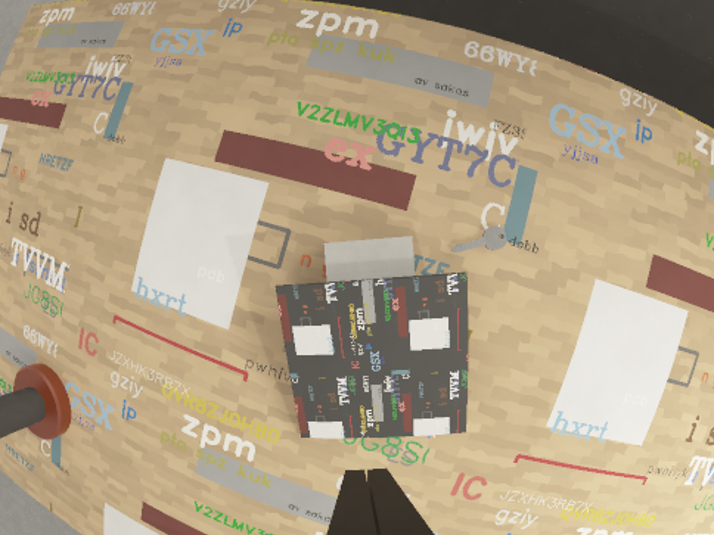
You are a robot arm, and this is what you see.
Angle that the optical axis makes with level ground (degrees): 83 deg
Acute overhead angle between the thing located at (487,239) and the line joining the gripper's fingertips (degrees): 13 deg
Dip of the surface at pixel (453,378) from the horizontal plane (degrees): 14 deg
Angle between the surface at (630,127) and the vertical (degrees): 90 deg
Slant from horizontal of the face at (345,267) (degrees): 0 deg
